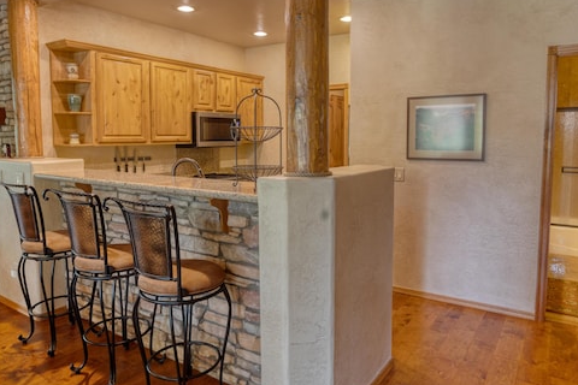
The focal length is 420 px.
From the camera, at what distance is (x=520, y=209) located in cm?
333

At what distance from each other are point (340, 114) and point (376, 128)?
6.13ft

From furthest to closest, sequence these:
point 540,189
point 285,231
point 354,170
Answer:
1. point 540,189
2. point 354,170
3. point 285,231

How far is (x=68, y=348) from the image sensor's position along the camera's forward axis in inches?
118

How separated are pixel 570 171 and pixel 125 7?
18.9 feet

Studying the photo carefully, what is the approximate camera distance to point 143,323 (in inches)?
118

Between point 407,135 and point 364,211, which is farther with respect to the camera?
point 407,135

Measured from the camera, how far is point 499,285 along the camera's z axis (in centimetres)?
350

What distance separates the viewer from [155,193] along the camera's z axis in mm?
2690

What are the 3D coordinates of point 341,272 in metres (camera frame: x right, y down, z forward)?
(0.25, 0.38, 2.02)

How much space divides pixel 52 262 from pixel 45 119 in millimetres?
1447

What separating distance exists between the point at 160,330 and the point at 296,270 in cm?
144

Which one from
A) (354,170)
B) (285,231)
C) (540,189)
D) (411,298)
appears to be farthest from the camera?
(411,298)

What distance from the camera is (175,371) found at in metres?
2.66

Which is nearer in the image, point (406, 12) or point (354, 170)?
point (354, 170)

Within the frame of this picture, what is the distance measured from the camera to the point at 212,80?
533cm

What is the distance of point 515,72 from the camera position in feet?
10.6

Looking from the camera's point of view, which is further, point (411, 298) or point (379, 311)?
point (411, 298)

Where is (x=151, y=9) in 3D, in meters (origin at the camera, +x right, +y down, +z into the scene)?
(-1.43, -1.91, 4.31)

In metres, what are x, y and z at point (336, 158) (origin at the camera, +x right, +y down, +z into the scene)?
(0.66, -0.48, 5.79)

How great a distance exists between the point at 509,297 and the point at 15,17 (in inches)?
189

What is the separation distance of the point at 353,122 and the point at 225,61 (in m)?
2.72

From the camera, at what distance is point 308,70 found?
189 centimetres
